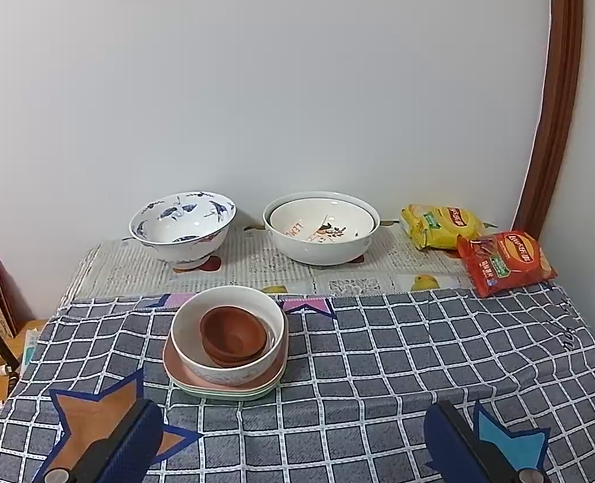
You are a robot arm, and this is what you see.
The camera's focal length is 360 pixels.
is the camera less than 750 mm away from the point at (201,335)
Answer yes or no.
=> yes
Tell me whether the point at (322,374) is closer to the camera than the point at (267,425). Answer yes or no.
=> no
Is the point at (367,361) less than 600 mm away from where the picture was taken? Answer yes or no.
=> yes
